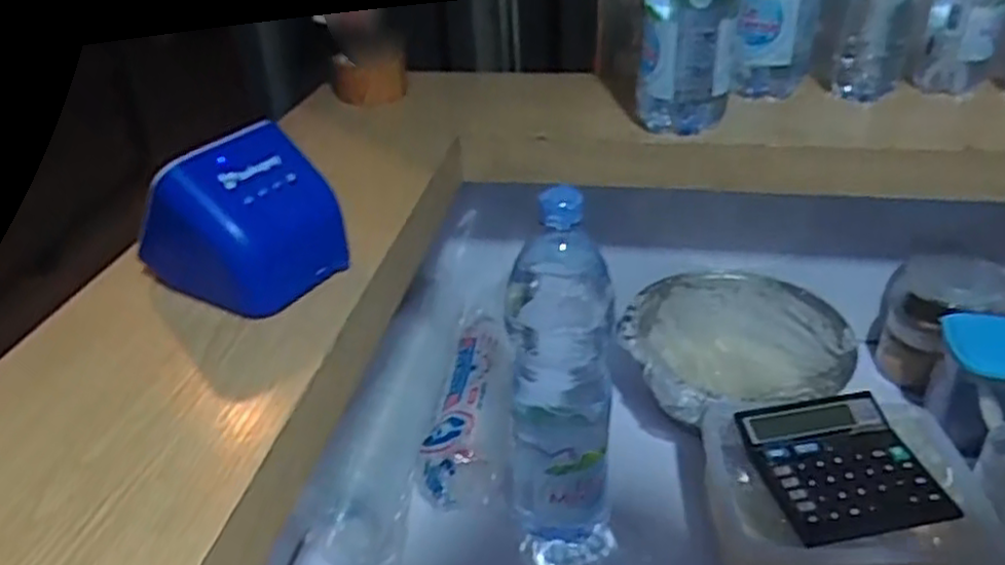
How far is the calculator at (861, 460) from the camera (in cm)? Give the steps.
Opposite edges: (733, 415), (962, 516)
Actual size ≈ 20.5 cm
Apparent size = √((962 - 733)² + (516 - 415)²) = 250 px
Focal length ≈ 730 px
Distance = focal length · actual size / apparent size = 730 · 20.5 / 250 = 59.9 cm
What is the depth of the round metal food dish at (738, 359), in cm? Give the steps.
Opposite edges: (620, 343), (858, 345)
Actual size ≈ 25.5 cm
Apparent size = √((858 - 620)² + (345 - 343)²) = 238 px
Distance = focal length · actual size / apparent size = 730 · 25.5 / 238 = 78.2 cm
